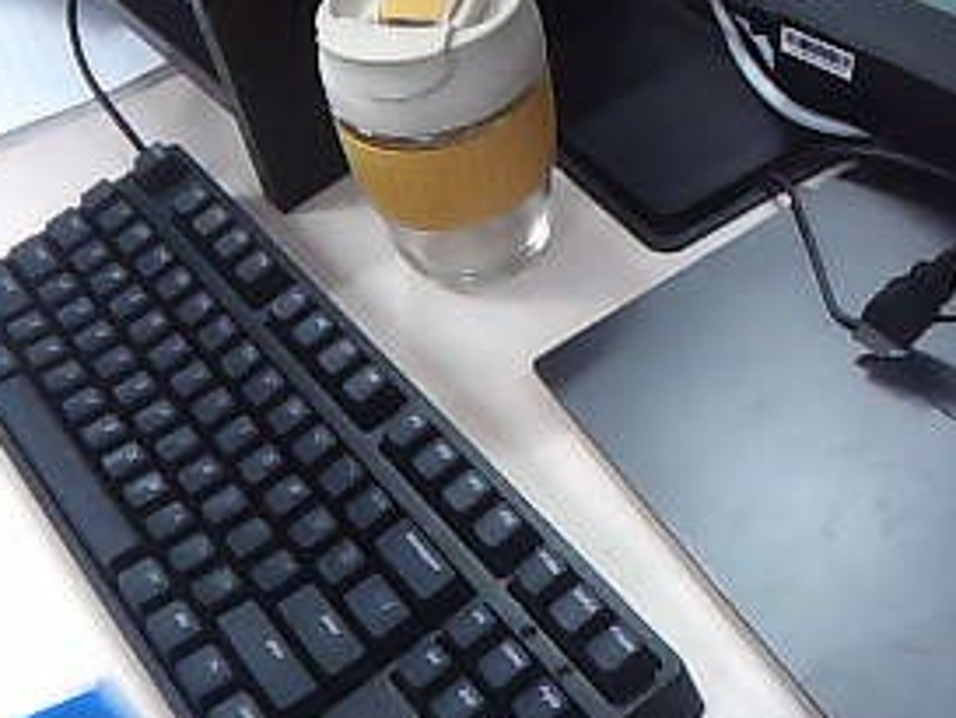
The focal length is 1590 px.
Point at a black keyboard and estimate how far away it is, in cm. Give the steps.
Position in the image: (404, 674)
Edge pixels: (135, 640), (441, 418)
Apparent size = √((441 − 135)² + (640 − 418)²) = 378 px
Real size ≈ 13.0 cm
Depth = focal length × real size / apparent size = 1590 × 13.0 / 378 = 54.7 cm
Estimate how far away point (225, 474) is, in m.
0.574
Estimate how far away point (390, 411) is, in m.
0.572
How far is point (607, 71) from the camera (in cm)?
72.9
